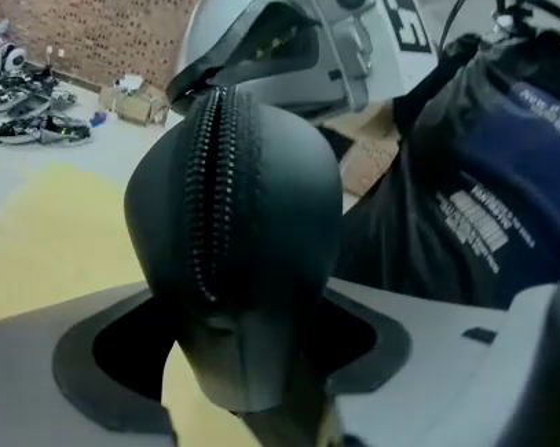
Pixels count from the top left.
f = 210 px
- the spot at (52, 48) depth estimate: 39.8 in
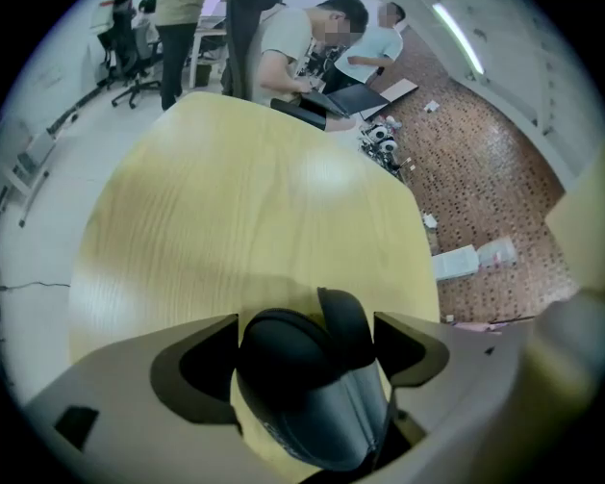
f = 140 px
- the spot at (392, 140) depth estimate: 99.7 in
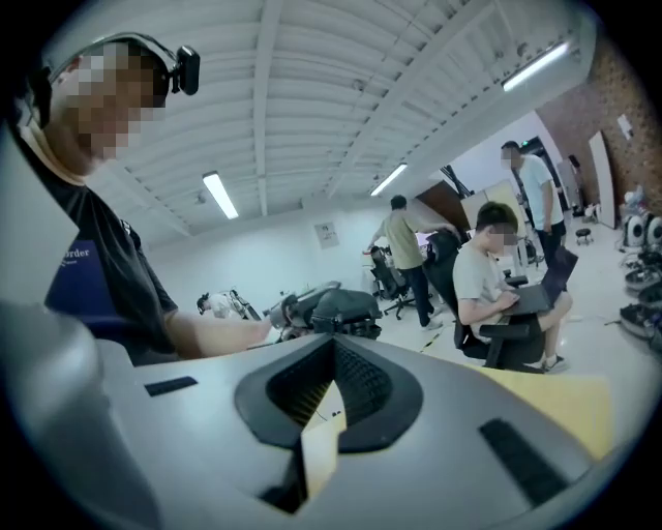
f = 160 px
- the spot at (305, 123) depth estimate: 63.4 in
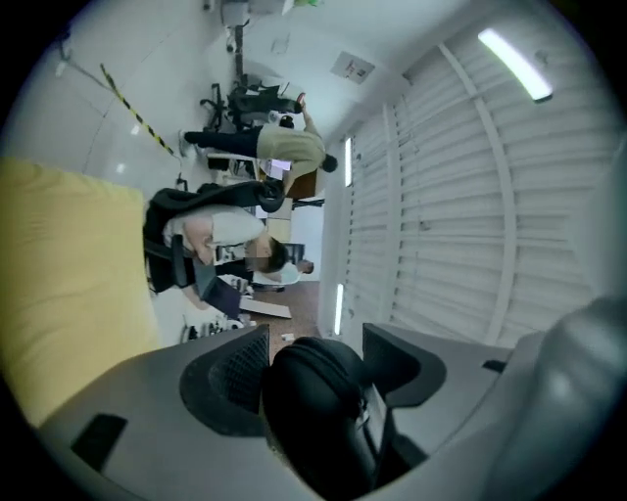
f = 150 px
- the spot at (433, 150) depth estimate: 58.3 in
